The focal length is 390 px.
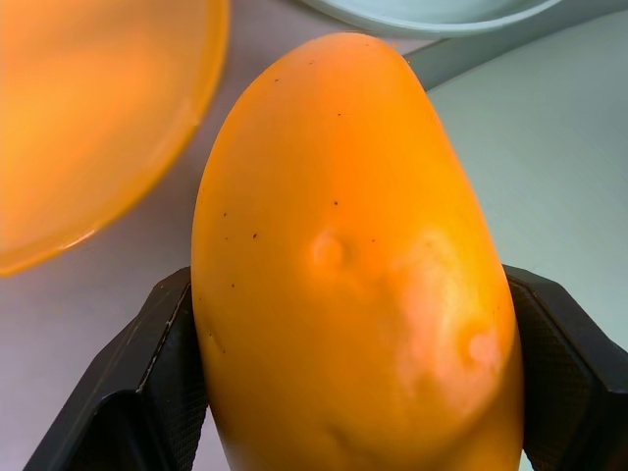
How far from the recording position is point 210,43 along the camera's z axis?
5.41 inches

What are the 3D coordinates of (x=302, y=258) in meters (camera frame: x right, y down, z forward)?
(-0.002, 0.003, 0.060)

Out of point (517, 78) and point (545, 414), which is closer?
point (545, 414)

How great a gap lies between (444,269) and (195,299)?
4.3 centimetres

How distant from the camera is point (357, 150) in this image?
0.063 m

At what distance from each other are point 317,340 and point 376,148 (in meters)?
0.032

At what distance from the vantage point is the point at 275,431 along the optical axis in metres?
0.060

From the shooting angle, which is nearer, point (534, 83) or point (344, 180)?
point (344, 180)

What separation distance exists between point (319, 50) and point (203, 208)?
0.125ft

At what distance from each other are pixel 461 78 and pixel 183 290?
14.2 cm

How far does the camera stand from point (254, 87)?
0.076 metres

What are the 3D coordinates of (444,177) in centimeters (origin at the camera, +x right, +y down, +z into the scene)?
(2.2, -1.1, 6.6)

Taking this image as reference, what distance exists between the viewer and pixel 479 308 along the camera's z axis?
6.2cm

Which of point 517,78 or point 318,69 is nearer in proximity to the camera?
point 318,69

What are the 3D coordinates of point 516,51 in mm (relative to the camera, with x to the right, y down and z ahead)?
(87, -81, 164)

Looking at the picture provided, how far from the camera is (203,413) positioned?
0.251ft

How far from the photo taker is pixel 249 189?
0.065 m

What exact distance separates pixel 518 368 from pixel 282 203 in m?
0.051

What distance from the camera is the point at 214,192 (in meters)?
0.069

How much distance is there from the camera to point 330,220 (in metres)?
0.060

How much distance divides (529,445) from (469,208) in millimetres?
46
